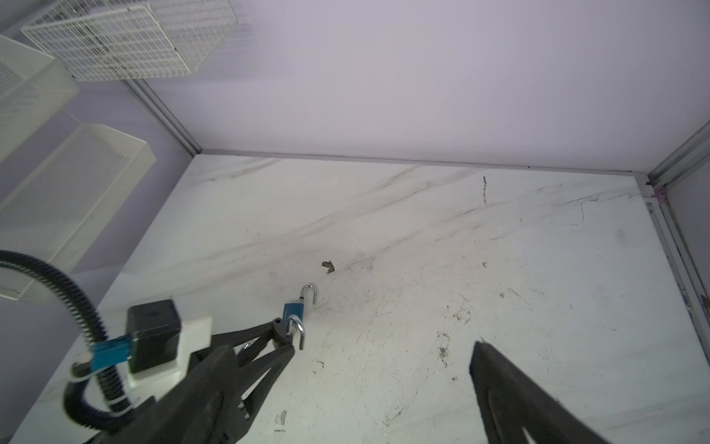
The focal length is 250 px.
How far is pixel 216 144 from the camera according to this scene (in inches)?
31.07

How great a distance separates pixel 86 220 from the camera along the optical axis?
0.452m

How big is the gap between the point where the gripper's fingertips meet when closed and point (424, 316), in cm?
39.0

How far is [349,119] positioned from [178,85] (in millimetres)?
446

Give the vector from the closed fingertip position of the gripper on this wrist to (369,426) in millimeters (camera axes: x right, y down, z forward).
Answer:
(31, 251, 285)

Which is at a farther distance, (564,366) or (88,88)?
(88,88)

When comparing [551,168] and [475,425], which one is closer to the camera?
[475,425]

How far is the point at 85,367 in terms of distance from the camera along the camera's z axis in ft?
0.505

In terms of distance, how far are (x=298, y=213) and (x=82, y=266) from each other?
509 millimetres

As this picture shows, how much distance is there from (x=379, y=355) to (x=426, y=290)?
0.448ft

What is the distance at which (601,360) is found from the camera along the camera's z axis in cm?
36.9

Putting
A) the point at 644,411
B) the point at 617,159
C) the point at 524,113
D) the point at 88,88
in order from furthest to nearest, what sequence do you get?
1. the point at 88,88
2. the point at 617,159
3. the point at 524,113
4. the point at 644,411

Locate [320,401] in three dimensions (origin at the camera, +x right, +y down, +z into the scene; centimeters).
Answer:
(-4.8, 28.5, 40.5)

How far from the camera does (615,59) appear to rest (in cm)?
37.6

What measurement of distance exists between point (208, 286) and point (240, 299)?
0.300ft

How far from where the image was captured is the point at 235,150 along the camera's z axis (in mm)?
784

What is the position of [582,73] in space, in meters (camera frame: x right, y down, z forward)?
(0.373, -0.213, 0.399)

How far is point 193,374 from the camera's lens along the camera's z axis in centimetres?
7.7

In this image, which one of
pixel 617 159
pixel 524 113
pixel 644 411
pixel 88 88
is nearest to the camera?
pixel 644 411

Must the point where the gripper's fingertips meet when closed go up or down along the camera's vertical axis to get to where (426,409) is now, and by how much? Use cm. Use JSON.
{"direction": "down", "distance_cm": 22.6}

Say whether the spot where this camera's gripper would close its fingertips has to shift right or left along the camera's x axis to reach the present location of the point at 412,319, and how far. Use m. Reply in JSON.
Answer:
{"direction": "right", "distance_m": 0.111}

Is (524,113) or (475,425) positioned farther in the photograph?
(524,113)

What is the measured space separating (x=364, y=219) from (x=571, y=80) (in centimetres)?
42.8

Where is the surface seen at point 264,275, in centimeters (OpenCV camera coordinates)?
(-18.5, 12.3, 53.8)

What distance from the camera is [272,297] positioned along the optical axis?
0.509 metres

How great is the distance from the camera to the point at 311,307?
1.591 ft
